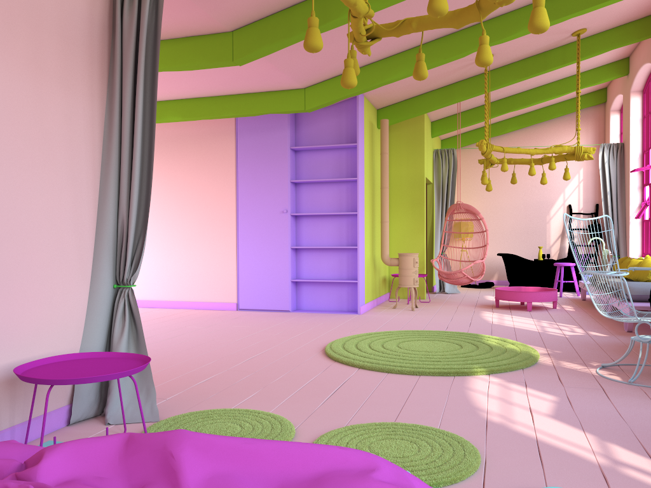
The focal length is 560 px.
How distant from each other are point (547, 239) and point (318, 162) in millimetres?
6384

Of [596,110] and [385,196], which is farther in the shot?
[596,110]

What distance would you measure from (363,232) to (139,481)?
6595mm

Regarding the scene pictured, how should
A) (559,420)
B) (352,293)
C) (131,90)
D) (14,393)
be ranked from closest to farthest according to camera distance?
(14,393), (559,420), (131,90), (352,293)

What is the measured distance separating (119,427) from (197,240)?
5.47m

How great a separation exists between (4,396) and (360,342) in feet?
10.5

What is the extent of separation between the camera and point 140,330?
3404mm

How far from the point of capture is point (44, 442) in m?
2.89

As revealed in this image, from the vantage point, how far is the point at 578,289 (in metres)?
10.0

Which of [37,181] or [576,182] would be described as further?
[576,182]

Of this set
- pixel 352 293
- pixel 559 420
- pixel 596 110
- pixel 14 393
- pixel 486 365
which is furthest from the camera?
pixel 596 110

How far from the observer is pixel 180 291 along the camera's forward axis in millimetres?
8537

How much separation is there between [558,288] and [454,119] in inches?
150

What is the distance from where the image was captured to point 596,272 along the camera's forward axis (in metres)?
4.07

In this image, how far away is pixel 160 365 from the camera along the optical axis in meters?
4.66

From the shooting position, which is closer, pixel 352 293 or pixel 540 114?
pixel 352 293

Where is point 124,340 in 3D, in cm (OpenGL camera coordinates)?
(-120, -54, -336)

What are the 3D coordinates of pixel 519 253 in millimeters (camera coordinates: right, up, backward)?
(4217, -73, -12280)

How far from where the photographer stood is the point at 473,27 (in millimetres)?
6454

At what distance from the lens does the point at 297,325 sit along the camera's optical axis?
685 centimetres

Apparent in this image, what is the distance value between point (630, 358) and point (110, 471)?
458 cm

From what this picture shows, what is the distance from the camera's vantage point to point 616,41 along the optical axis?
786 cm

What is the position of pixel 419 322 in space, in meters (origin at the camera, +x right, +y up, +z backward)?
(1.16, -0.89, -7.00)
